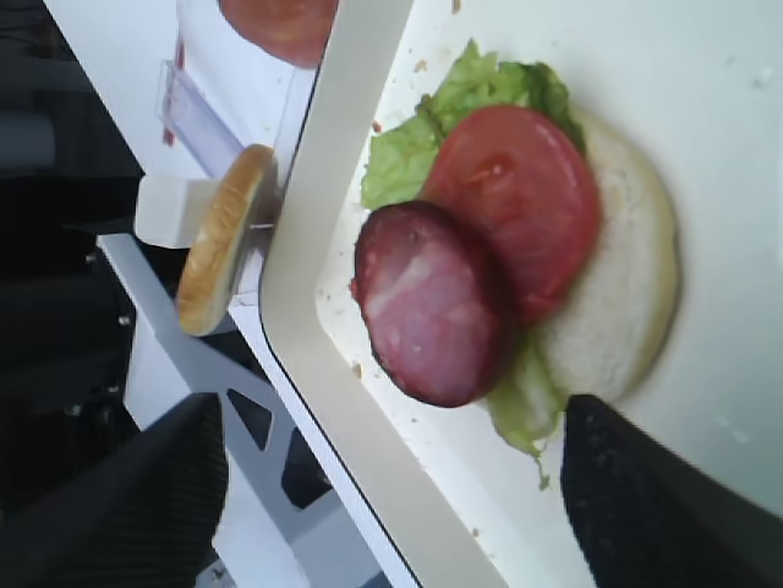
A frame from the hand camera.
TCP lateral offset to the glossy red tomato slice = 3.4 centimetres to the right.
Gripper-view vertical move to the glossy red tomato slice = Up.
